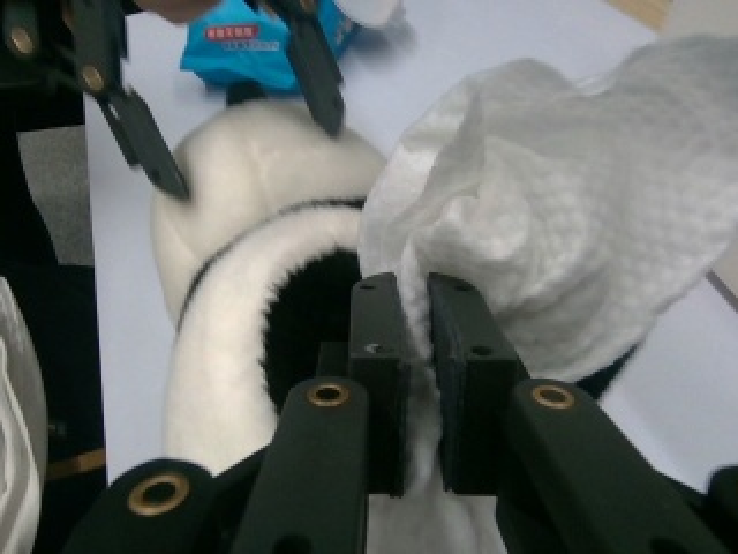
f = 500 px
Depth of the white wet wipe at <584, 183> from the viewer, in inches?

4.2

Depth of point <432, 292> from the viewer, in inches?

4.0

Depth of point <400, 462> from the viewer, in inches?

3.1

